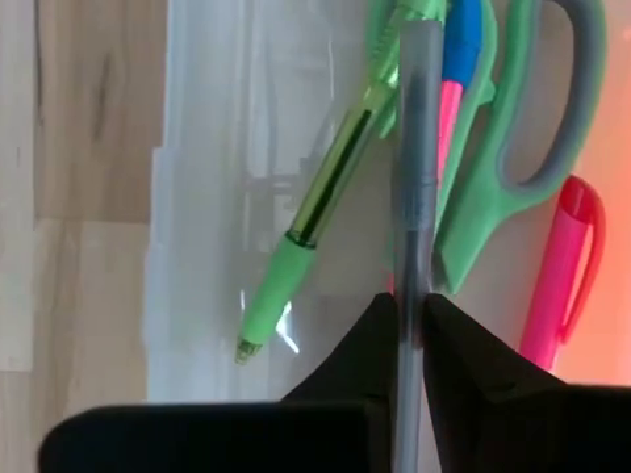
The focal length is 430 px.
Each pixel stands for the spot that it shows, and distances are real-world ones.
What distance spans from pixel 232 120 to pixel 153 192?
0.110 ft

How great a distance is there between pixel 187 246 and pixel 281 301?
0.037m

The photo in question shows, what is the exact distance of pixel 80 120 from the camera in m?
0.137

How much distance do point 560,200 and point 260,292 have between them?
97 millimetres

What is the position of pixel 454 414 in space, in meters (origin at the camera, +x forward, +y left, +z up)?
(0.069, -0.024, -0.030)

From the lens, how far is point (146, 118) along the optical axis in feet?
0.448

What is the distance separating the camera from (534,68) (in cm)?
12.4

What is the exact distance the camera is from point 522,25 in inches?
4.56

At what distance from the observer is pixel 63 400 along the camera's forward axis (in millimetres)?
145

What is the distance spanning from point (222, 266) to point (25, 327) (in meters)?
0.064

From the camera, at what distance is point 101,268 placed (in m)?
0.141

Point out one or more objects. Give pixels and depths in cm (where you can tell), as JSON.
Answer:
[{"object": "pink marker", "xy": [565, 263], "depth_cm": 12.4}, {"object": "clear-barrelled pink pen", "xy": [413, 197]}, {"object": "green pen", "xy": [318, 210], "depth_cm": 12.3}]

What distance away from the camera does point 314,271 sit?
0.438 ft

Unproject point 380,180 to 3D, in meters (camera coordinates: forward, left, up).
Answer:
(0.128, -0.020, 0.017)

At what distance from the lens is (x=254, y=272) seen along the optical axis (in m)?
0.137

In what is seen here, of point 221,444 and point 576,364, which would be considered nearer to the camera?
point 221,444

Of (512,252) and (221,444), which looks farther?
(512,252)

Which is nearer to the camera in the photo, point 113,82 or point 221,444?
point 221,444
